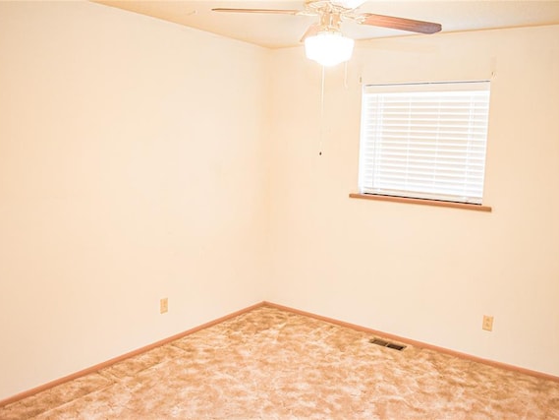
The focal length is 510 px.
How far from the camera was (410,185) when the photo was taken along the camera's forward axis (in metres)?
3.80

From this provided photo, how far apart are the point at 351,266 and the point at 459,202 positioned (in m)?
0.98

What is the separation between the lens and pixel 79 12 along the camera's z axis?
9.54 ft

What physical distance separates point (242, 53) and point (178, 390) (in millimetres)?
2528

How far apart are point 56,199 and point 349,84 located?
227cm

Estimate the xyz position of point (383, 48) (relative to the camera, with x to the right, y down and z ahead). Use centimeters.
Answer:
(76, -117, 374)

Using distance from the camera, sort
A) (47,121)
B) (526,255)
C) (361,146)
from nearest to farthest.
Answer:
(47,121) → (526,255) → (361,146)

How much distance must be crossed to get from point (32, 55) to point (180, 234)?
153 cm

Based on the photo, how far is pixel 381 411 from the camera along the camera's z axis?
2.84 m

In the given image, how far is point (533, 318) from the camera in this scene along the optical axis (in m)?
3.35

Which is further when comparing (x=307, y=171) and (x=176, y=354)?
(x=307, y=171)

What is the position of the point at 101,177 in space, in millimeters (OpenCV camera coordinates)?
(-1094, -199, 3155)

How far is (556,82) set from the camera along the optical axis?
124 inches

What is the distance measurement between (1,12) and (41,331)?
1723 mm

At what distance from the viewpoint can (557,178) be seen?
126 inches

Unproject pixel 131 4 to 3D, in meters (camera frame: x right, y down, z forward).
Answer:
(-0.87, -1.20, 3.00)

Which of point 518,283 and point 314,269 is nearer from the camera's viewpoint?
point 518,283

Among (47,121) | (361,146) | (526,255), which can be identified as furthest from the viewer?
(361,146)

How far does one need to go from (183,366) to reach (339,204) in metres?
1.72

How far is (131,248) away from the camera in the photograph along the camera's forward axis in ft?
11.1

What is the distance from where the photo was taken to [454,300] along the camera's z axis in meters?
3.64

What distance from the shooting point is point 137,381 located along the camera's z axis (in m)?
3.11

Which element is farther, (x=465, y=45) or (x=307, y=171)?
(x=307, y=171)
